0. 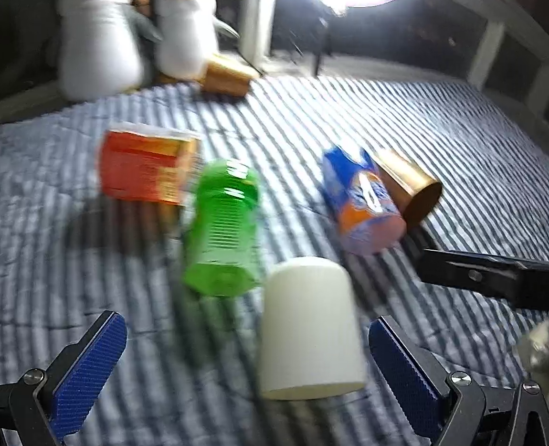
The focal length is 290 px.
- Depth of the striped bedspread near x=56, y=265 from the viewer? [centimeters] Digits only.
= 24.0
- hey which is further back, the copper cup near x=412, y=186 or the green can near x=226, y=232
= copper cup
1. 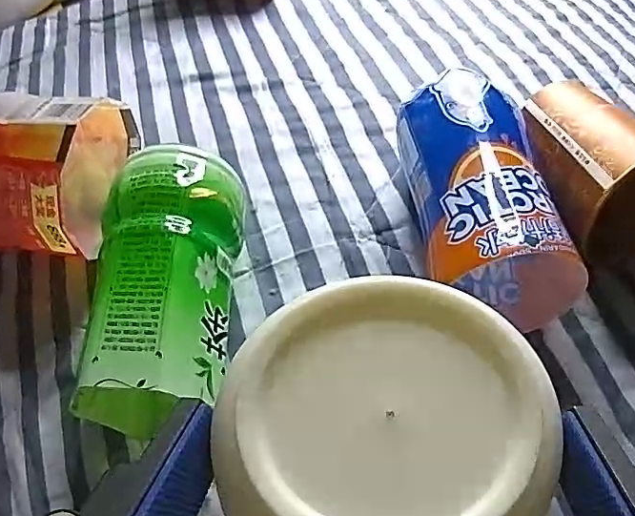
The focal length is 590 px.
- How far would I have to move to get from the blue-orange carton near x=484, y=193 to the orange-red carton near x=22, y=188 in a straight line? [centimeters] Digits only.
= 20.7
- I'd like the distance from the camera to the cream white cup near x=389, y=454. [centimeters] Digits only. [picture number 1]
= 10.3
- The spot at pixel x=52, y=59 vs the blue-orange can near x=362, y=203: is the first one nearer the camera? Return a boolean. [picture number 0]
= false
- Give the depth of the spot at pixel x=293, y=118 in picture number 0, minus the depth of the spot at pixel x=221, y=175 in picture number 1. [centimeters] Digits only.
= 20.4
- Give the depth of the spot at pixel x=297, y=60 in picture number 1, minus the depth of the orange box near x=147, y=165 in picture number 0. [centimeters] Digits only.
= 13.9
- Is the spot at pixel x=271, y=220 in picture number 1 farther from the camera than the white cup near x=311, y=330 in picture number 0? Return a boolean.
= true
